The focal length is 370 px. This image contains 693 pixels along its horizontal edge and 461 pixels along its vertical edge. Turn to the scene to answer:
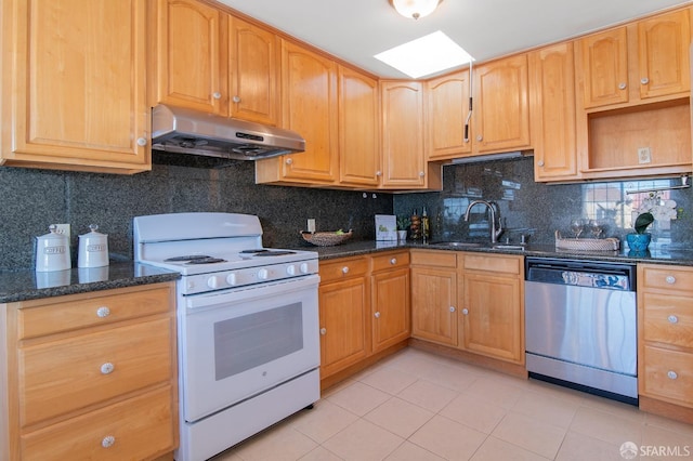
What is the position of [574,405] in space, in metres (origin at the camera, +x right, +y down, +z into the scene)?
(1.35, 1.03, 2.19)

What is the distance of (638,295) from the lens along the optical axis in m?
2.08

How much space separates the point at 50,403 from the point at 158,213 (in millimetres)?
1096

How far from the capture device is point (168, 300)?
162 centimetres

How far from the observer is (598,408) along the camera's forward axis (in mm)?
2150

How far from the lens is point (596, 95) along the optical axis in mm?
2488

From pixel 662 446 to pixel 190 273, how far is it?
2.37 metres

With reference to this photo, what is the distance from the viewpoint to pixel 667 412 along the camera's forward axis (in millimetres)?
2039

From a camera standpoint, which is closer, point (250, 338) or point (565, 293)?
point (250, 338)

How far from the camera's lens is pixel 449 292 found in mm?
2859

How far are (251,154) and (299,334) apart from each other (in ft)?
3.90

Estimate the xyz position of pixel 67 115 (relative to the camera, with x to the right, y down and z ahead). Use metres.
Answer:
(-1.21, -0.50, 1.61)

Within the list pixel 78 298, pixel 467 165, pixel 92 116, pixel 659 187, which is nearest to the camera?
pixel 78 298

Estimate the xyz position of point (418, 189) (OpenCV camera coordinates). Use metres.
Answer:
(0.66, -0.37, 3.41)

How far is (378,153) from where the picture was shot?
3.21 meters

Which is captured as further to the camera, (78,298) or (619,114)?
(619,114)

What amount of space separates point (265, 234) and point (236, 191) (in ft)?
1.25

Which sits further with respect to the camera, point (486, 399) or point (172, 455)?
point (486, 399)

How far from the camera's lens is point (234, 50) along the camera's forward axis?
218 cm

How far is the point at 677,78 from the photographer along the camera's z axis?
7.30ft

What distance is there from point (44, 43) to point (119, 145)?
47cm

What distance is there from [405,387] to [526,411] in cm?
72

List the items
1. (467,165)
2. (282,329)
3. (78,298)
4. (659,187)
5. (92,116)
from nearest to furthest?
(78,298) → (92,116) → (282,329) → (659,187) → (467,165)
